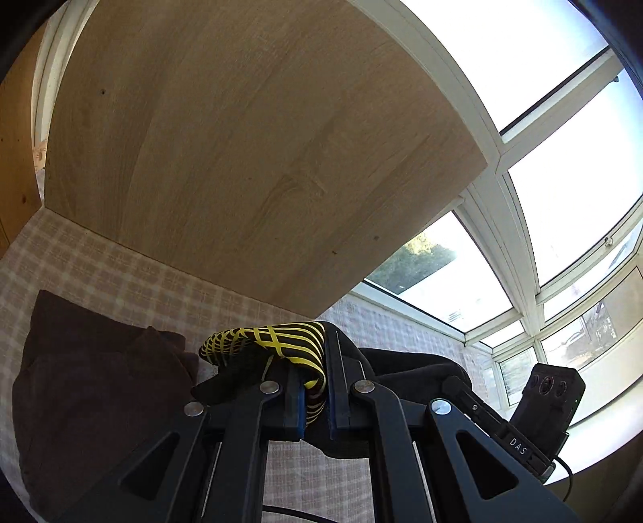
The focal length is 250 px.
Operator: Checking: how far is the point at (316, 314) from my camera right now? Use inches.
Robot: Approx. 18.8 inches
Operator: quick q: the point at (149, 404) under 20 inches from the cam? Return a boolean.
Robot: True
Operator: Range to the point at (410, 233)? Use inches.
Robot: Approx. 14.5 inches
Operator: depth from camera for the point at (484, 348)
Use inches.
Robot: Approx. 51.8 inches
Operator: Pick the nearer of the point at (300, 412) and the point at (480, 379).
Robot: The point at (300, 412)
